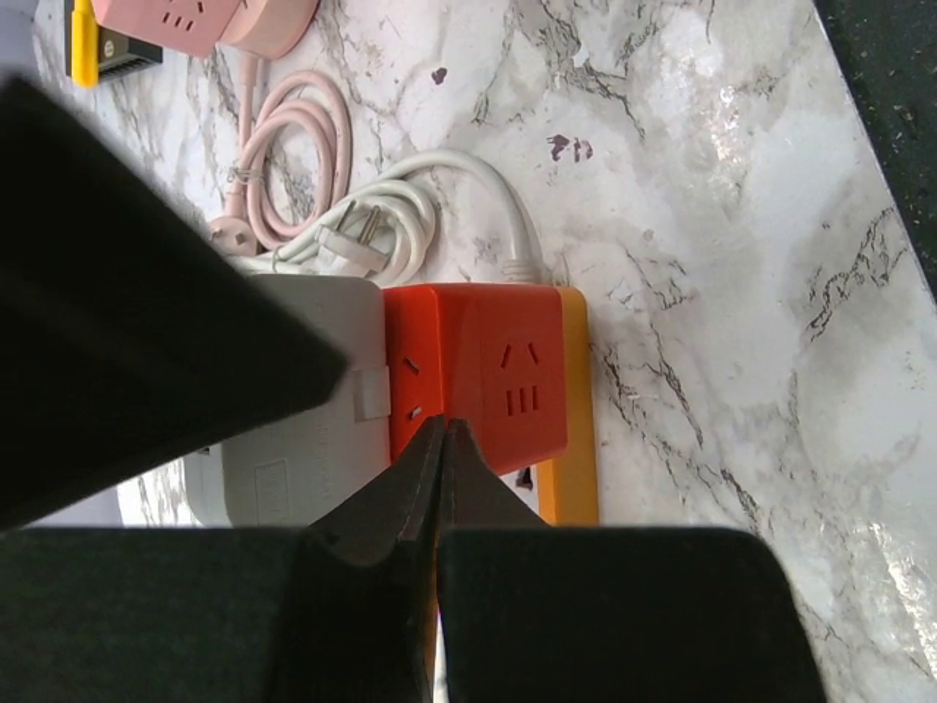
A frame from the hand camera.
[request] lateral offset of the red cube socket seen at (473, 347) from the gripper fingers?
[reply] right: 0.007 m
